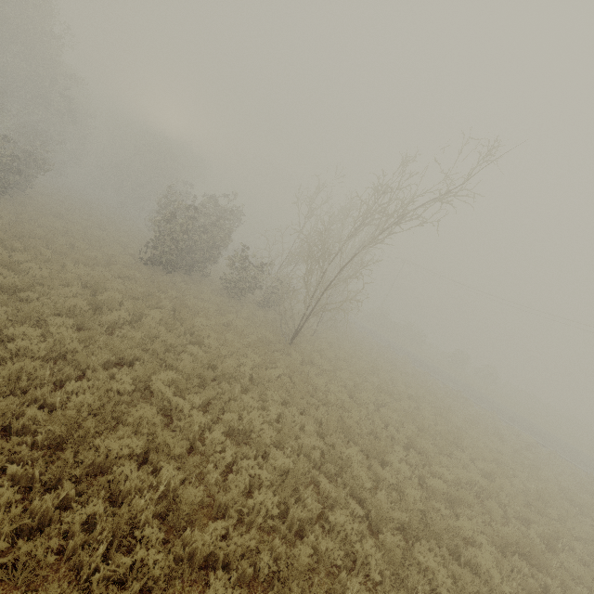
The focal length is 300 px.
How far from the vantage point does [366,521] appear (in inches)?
256

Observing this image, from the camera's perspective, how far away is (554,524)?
9953 mm

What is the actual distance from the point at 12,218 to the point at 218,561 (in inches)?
821

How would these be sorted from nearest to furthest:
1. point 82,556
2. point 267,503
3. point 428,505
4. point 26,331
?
point 82,556 < point 267,503 < point 26,331 < point 428,505

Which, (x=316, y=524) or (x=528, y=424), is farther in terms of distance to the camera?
(x=528, y=424)

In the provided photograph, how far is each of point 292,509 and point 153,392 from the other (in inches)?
159

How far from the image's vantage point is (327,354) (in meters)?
17.7

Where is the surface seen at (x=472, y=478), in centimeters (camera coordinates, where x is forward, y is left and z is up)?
(1006, -596, -615)

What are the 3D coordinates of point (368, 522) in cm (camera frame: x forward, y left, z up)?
(610, -146, -462)

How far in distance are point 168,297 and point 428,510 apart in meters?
12.7

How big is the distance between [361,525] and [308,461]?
5.40 feet

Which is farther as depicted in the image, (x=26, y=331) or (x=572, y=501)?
(x=572, y=501)

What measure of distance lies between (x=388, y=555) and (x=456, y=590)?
4.35 ft

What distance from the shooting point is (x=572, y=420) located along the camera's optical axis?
111ft

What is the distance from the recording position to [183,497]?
476 cm

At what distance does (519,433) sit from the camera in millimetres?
18984

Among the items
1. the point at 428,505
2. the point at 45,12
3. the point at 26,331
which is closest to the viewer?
the point at 26,331

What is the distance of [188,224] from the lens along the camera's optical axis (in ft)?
60.9

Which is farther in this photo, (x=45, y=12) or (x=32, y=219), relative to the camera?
(x=45, y=12)

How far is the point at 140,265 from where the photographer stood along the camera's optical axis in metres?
17.9
